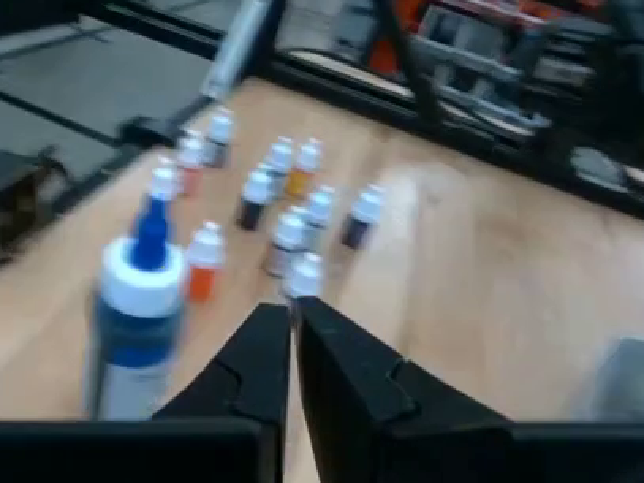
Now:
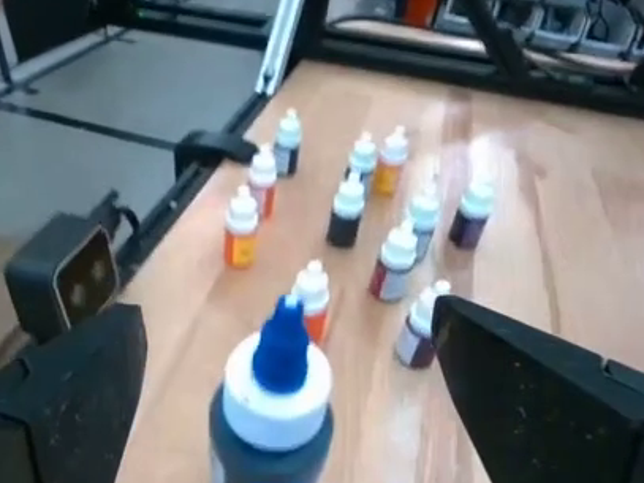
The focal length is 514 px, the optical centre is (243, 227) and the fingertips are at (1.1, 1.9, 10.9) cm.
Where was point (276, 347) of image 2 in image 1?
[143, 232]
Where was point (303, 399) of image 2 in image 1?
[158, 278]
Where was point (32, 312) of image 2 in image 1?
out of view
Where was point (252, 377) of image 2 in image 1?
[121, 257]
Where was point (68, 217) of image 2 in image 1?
[6, 153]
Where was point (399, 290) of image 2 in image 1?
[283, 267]
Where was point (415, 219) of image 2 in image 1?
[308, 211]
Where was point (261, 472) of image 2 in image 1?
[121, 335]
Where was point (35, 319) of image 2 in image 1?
out of view
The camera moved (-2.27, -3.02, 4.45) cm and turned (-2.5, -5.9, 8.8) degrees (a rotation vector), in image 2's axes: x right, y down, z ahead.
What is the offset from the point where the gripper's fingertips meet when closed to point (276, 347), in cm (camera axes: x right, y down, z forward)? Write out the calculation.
Same point in image 1: (143, 232)
Lens distortion: small
Corrected for the turn = (143, 232) rotated by (2.5, 5.9, -8.8) degrees = (197, 221)
Shift in y = 221 − 347 = -126 px
Pixels from centre = 221 − 227 = -6 px
Depth = (focal length × move down − pixels from centre × move ahead) / shift = (514 × (-3.02) − (-6) × 4.45) / (-126) = (-1552.28 − (-26.7)) / (-126) = -1525.58 / (-126) = 12.1 cm
Right of the camera = (x − centre x) × depth / focal length = (276 − 243) × 12.1 / 514 = 0.8 cm
Down from the camera = (y − centre y) × depth / focal length = (347 − 227) × 12.1 / 514 = 2.8 cm
From the fingertips = (right, down, depth) − fingertips = (0.8, 2.8, 12.1) − (1.1, 1.9, 10.9) = (-0.3, 0.9, 1.2) cm
If I closed now, would that point be between the fingertips? maybe
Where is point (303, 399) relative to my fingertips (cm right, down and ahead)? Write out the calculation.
Same point in image 1: (158, 278)
Lens distortion: small
Corrected for the turn = (158, 278) rotated by (2.5, 5.9, -8.8) degrees = (219, 263)
Shift in y = 263 − 399 = -136 px
Pixels from centre = 263 − 227 = 36 px
Depth = (focal length × move down − pixels from centre × move ahead) / shift = (514 × (-3.02) − 36 × 4.45) / (-136) = (-1552.28 − 160.2) / (-136) = -1712.48 / (-136) = 12.6 cm
Right of the camera = (x − centre x) × depth / focal length = (303 − 243) × 12.6 / 514 = 1.5 cm
Down from the camera = (y − centre y) × depth / focal length = (399 − 227) × 12.6 / 514 = 4.2 cm
From the fingertips = (right, down, depth) − fingertips = (1.5, 4.2, 12.6) − (1.1, 1.9, 10.9) = (0.4, 2.3, 1.7) cm
If I closed now, would that point be between the fingertips? no
